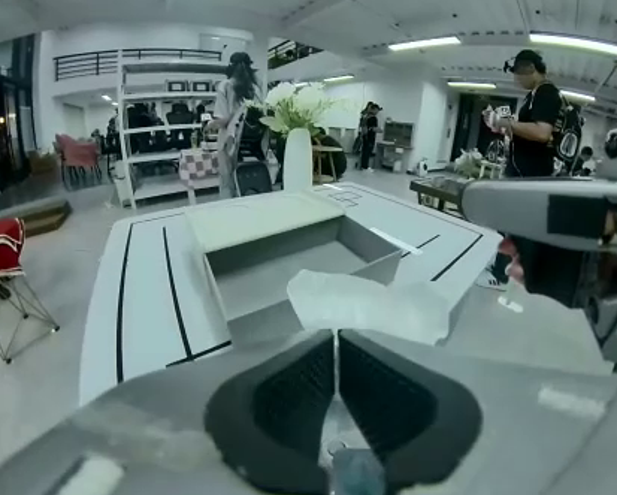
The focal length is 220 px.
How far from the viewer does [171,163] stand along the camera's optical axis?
292.5cm

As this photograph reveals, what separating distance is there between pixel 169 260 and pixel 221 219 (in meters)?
0.125

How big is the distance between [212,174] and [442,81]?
194.28 inches

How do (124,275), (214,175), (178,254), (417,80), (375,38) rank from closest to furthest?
(124,275)
(178,254)
(214,175)
(375,38)
(417,80)

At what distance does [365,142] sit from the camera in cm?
411.0

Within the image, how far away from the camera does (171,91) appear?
2113 millimetres

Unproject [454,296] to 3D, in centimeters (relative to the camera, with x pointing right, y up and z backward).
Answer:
(21.5, -7.9, -29.7)

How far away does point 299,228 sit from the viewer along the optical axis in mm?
344

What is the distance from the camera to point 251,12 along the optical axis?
2161 millimetres

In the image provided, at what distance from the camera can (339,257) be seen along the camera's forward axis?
0.371 metres

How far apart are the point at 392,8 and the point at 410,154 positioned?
9.453ft

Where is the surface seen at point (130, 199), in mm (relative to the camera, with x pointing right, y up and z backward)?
(-2208, 519, -2375)

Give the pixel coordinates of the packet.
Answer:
[375, 302]

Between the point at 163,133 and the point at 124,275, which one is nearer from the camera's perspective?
the point at 124,275

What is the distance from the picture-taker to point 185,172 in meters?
1.667

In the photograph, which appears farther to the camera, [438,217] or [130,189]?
[130,189]

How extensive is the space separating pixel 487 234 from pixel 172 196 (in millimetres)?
3361

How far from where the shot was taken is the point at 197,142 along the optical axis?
188.3cm
